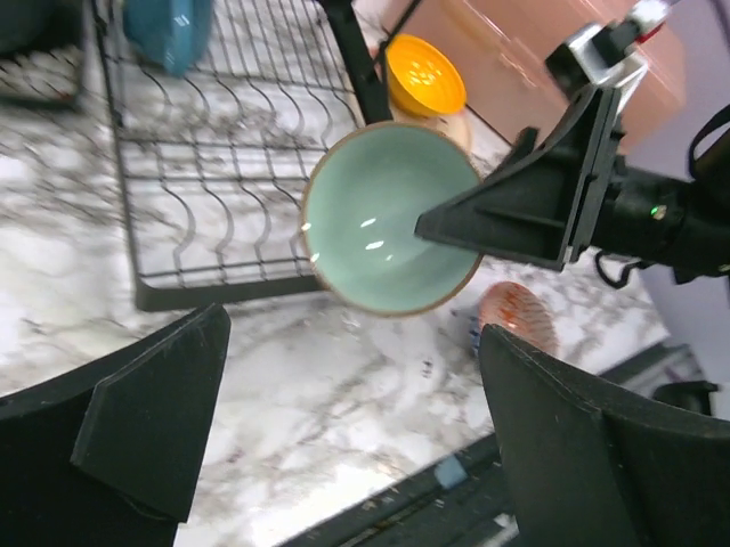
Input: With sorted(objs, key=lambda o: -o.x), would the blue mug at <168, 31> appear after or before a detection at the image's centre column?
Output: after
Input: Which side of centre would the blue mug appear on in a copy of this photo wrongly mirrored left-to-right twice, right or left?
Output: left
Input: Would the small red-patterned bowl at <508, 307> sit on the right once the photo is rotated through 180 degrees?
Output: no
